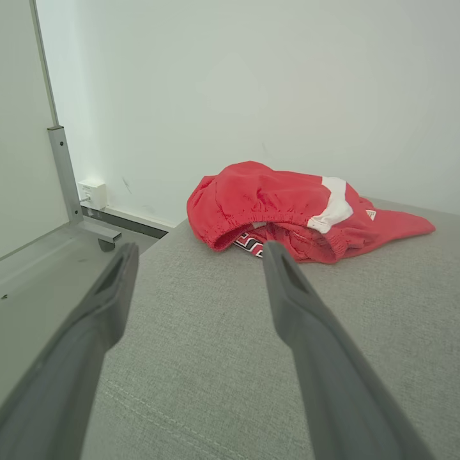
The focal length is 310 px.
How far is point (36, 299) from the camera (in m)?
0.777
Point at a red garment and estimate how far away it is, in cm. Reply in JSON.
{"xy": [297, 209], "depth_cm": 34.9}
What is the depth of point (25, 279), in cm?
84.8
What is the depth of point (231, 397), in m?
0.240
